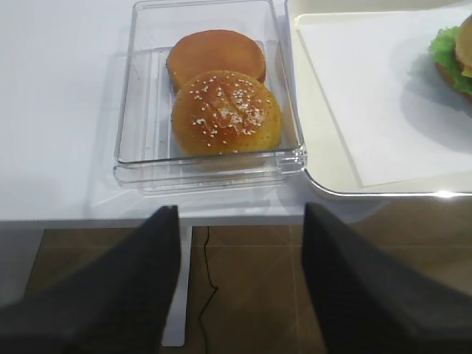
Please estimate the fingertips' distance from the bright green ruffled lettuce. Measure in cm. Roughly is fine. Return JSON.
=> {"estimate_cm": 32}
